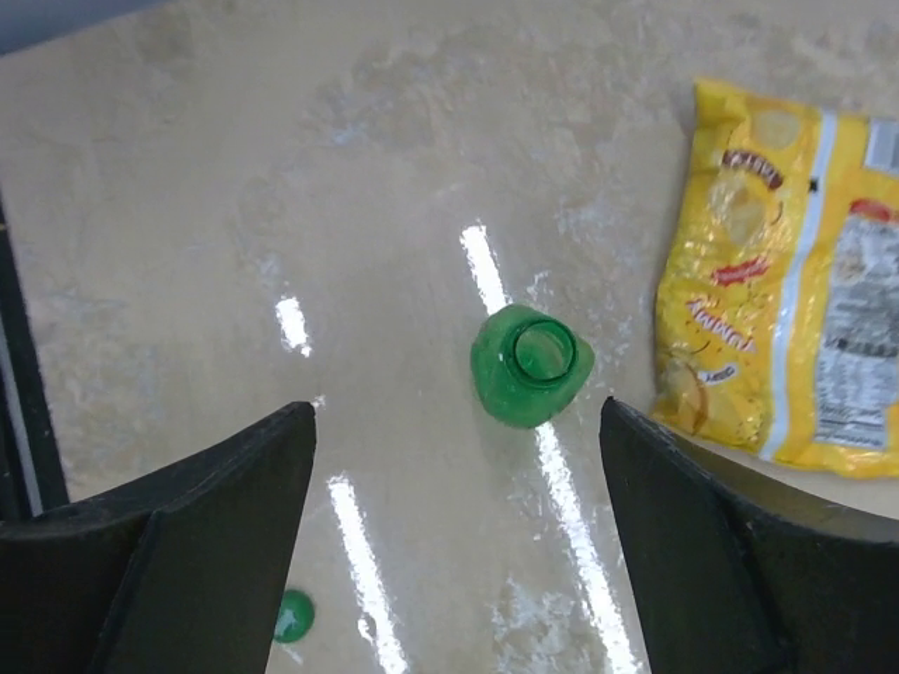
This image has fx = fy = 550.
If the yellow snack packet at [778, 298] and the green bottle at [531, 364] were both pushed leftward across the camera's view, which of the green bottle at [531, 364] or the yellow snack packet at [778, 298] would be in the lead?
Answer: The green bottle
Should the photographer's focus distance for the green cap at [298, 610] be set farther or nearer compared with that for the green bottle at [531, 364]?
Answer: Farther
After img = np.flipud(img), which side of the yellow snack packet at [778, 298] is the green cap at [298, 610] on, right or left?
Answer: Left
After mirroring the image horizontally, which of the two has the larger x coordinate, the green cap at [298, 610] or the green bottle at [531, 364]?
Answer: The green cap
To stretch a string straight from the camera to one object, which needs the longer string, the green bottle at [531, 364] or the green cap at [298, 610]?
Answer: The green cap
